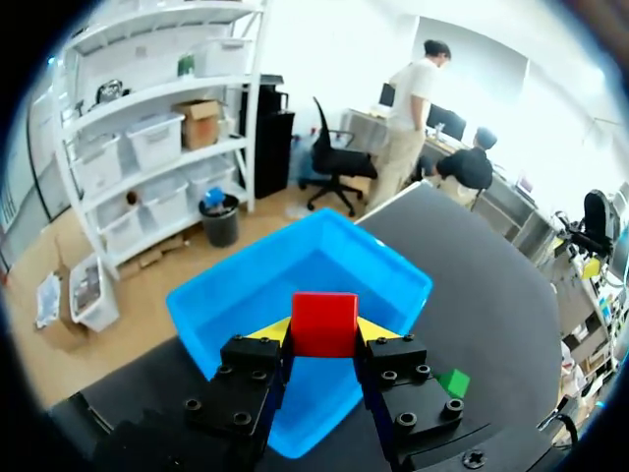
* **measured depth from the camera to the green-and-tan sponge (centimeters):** Green-and-tan sponge not found
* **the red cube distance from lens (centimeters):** 9.9
